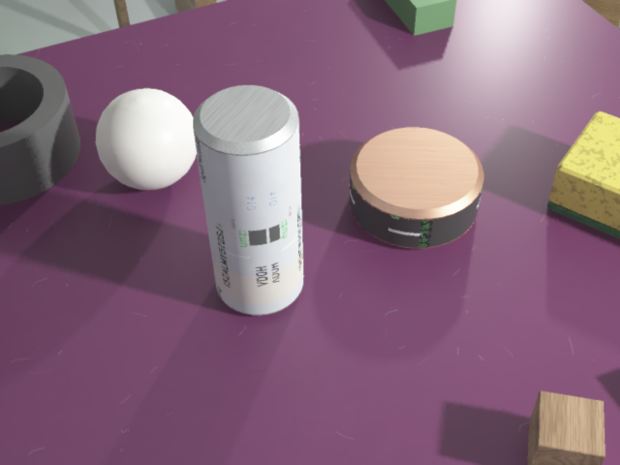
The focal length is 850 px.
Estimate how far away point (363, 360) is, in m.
0.481
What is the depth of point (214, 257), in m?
0.481
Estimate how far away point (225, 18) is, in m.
0.720
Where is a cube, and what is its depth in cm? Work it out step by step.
Pixel: (566, 431)
Opposite edges: (529, 427), (604, 427)
Apparent span = 604 − 529 = 75 px
True span ≈ 3.7 cm
Distance = focal length × true span / apparent span = 850 × 3.7 / 75 = 41.9 cm
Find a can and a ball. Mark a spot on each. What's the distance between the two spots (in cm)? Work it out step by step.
Can: pixel (415, 187), depth ≈ 52.6 cm
Ball: pixel (146, 139), depth ≈ 53.0 cm
Offset across the image ≈ 17.0 cm
Depth offset = 53.0 − 52.6 = 0.4 cm
Distance = √(offset across the image² + depth offset²) = √(17.0² + 0.4²) = 17.0 cm
